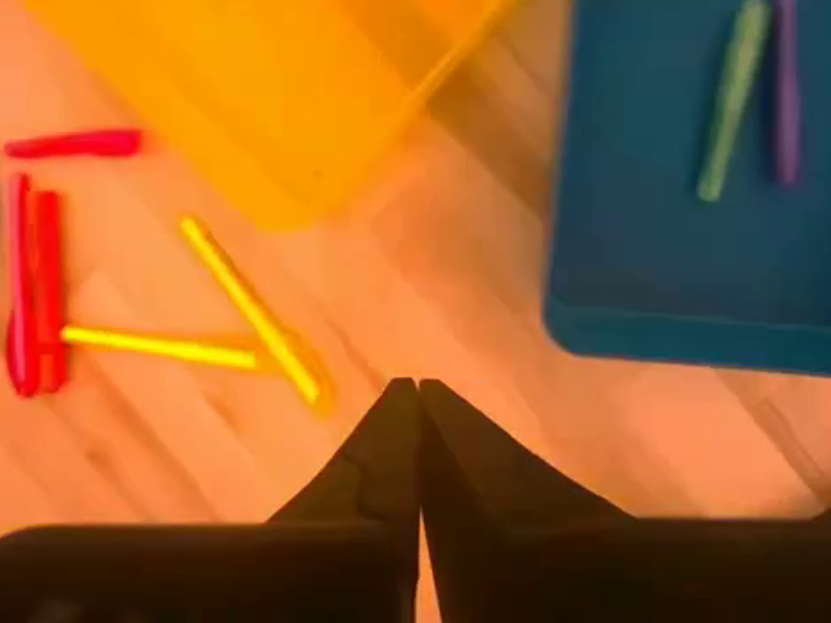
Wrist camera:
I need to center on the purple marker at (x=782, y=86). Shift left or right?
Right

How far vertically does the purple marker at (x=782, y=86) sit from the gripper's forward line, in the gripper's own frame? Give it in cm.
Up by 5.8 cm

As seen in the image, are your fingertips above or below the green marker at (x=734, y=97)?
Below

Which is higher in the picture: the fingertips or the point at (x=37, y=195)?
The point at (x=37, y=195)

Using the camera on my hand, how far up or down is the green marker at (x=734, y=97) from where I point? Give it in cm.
Up by 5.3 cm

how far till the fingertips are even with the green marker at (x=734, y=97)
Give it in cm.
Roughly 18.5 cm

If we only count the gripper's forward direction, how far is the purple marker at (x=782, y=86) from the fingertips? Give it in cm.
Roughly 18.5 cm

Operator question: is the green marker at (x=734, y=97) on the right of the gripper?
Yep

